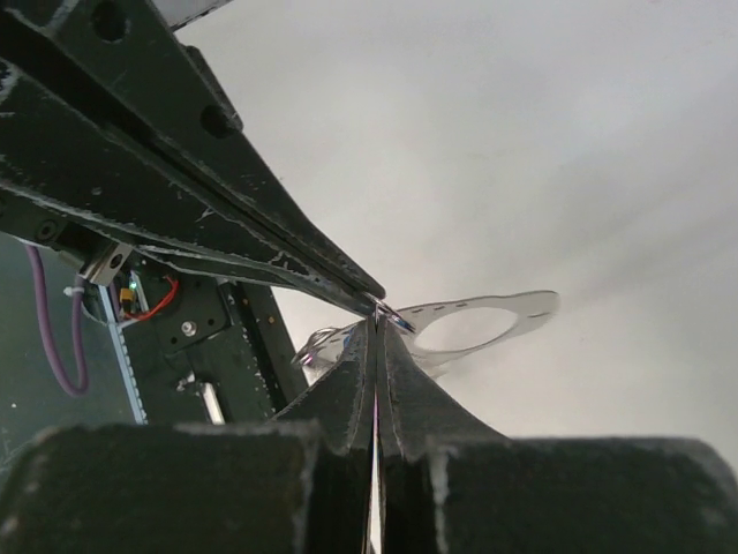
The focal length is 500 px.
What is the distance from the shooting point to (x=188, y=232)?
0.133 metres

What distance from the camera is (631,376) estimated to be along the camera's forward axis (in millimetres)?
398

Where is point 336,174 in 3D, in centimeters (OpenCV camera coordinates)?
(-3.2, -10.0, 48.8)

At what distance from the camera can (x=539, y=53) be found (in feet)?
1.562

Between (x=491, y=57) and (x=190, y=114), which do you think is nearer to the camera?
(x=190, y=114)

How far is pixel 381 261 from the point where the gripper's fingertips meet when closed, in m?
0.312

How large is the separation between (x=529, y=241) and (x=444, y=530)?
0.433 meters

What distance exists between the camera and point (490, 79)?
480 mm

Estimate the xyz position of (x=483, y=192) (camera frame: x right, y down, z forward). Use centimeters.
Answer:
(10.6, -7.8, 45.6)

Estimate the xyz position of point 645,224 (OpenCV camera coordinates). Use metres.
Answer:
(0.239, -0.045, 0.422)

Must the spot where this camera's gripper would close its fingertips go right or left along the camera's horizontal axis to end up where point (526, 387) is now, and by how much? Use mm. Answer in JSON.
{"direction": "right", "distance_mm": 129}

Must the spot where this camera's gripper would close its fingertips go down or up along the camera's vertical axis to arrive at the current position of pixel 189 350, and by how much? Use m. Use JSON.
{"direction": "down", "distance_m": 0.052}

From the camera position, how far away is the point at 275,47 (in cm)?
53.6

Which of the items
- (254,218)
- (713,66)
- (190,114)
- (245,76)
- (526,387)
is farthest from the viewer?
(245,76)

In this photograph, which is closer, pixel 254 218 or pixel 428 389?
pixel 428 389

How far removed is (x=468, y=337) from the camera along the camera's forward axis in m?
0.429

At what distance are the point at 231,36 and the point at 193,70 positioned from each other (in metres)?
0.496

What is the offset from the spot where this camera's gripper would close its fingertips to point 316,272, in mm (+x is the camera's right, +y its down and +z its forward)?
(-18, -18, 6)

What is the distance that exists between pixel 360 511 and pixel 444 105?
1.563ft

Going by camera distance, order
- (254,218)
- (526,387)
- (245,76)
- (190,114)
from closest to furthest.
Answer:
(190,114) < (254,218) < (526,387) < (245,76)

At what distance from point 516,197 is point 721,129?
0.617 ft

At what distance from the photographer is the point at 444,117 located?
0.480m

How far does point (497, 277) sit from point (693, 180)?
7.46 inches

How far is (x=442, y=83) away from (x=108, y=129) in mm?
429

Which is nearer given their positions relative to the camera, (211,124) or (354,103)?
(211,124)

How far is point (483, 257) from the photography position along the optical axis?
1.450ft

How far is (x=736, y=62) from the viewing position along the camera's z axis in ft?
1.434
